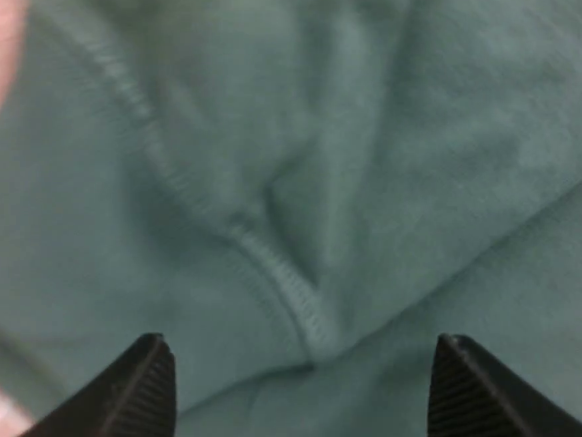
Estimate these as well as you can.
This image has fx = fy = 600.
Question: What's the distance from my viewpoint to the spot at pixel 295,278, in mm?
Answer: 131mm.

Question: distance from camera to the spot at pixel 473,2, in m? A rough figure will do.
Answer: 0.11m.

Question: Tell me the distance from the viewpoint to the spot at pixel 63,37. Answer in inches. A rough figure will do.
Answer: 5in.

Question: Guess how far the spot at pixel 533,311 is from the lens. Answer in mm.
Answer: 118mm.

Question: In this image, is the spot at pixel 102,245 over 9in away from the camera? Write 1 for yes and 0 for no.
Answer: 0

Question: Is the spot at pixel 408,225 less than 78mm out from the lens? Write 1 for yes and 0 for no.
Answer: 0

